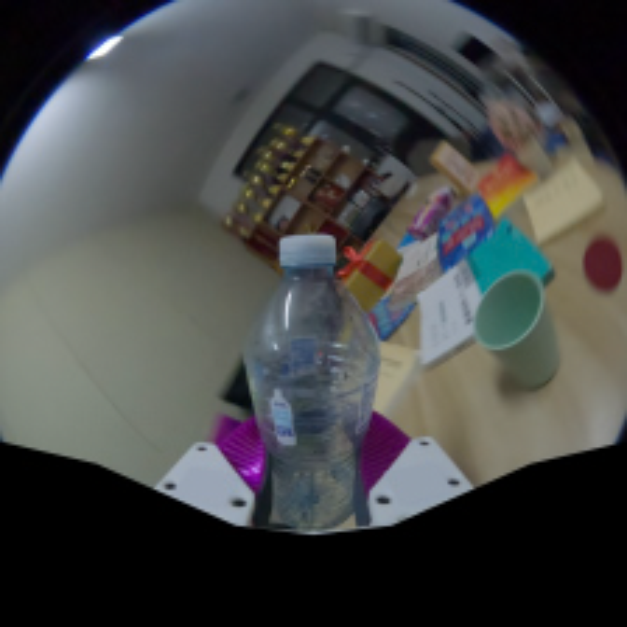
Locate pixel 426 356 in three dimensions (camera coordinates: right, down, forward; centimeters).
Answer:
(18.6, 7.4, 37.3)

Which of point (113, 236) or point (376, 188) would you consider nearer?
point (113, 236)

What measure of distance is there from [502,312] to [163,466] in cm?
158.6

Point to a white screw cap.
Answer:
(309,253)

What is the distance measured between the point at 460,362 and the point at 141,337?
1868mm

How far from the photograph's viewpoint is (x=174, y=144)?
196.8 centimetres

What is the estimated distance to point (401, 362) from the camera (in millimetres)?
427

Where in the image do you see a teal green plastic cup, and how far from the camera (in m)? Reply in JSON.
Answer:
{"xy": [516, 326], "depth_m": 0.203}

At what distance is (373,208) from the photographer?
2207 millimetres

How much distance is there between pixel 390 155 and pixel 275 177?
5.017 ft

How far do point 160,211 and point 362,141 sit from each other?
282.0cm

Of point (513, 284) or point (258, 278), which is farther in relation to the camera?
point (258, 278)

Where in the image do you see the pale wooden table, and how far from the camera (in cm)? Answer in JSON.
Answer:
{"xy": [454, 415], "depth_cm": 25.8}

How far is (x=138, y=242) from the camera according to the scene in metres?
1.986

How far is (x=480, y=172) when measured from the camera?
22.43 inches

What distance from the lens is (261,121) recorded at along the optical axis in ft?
8.494

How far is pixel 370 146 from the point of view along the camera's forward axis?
260.1 centimetres

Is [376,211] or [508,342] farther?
[376,211]

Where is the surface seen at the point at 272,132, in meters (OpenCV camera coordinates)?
(-0.584, -2.484, 2.674)

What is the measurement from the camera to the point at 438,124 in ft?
7.290
